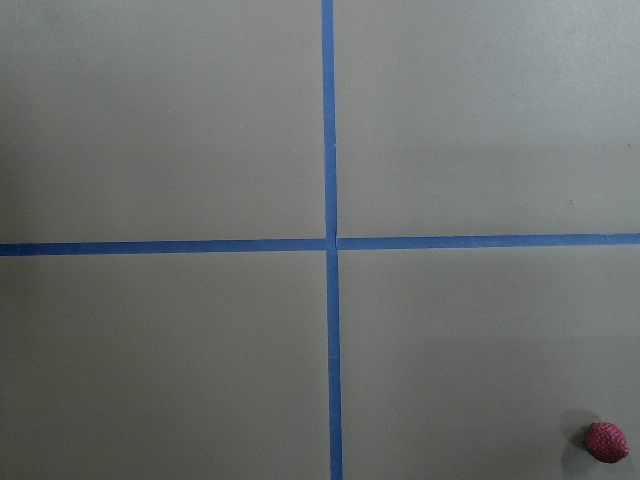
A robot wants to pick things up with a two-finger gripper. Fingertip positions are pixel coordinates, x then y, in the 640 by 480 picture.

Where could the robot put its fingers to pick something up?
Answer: [[558, 452], [634, 420]]

